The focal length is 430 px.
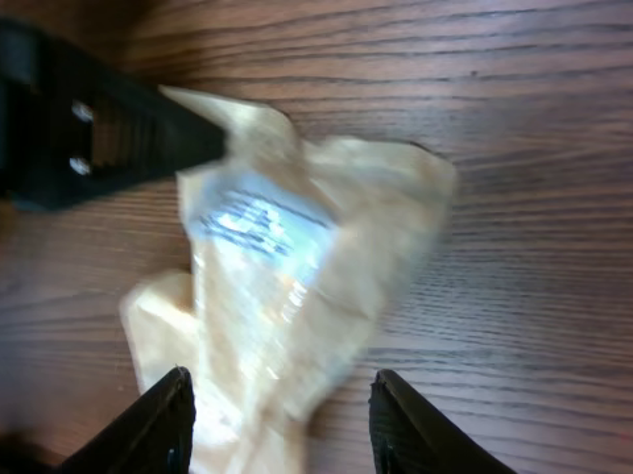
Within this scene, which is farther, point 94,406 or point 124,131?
point 94,406

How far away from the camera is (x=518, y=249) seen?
7.25 inches

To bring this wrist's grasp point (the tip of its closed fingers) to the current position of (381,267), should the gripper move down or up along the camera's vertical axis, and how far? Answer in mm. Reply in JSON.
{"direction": "up", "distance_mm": 20}

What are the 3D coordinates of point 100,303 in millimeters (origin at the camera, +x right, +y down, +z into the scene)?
(-154, 48, 292)

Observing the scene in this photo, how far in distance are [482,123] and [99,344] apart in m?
0.29

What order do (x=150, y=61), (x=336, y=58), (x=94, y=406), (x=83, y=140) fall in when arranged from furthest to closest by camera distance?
(x=94, y=406), (x=150, y=61), (x=336, y=58), (x=83, y=140)

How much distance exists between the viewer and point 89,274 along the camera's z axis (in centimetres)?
28.7

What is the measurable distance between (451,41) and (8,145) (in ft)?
0.55

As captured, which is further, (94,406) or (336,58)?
(94,406)

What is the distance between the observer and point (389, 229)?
0.19m

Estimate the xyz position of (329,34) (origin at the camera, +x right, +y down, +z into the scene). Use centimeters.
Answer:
(0.5, -8.6, 18.1)

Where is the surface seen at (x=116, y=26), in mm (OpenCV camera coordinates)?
(-105, -111, 215)

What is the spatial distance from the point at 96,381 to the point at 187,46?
0.27 m

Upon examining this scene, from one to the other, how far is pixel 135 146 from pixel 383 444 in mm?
150

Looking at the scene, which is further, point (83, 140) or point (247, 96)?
point (247, 96)

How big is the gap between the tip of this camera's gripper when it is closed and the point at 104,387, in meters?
0.29

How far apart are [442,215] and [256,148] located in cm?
8.9

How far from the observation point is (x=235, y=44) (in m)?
0.20

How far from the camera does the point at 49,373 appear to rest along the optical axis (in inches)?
13.65

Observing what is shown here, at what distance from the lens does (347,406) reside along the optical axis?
24.3cm

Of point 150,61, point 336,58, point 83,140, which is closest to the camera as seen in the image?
point 83,140

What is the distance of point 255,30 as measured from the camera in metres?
0.19

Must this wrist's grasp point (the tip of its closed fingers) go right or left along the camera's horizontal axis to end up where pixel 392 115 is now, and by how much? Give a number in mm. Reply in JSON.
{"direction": "right", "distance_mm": 40}

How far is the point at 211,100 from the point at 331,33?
6.7 centimetres

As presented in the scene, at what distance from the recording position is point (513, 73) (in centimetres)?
16.4

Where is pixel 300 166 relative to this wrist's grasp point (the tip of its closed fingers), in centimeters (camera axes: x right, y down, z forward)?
(0.0, -6.7, 10.6)

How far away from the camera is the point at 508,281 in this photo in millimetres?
190
